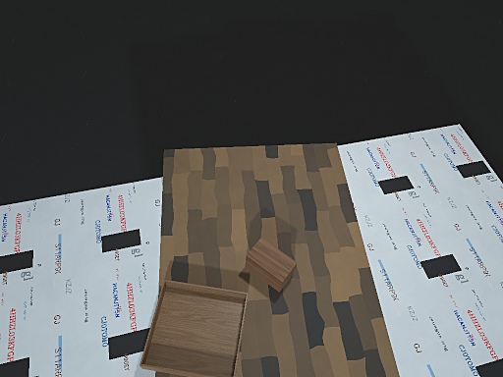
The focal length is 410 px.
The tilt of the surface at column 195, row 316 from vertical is 90 degrees.
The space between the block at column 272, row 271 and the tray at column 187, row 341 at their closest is 0.040 meters.
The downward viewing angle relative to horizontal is 56 degrees.
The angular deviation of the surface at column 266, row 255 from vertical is 90 degrees.
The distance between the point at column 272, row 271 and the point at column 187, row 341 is 0.165 meters.
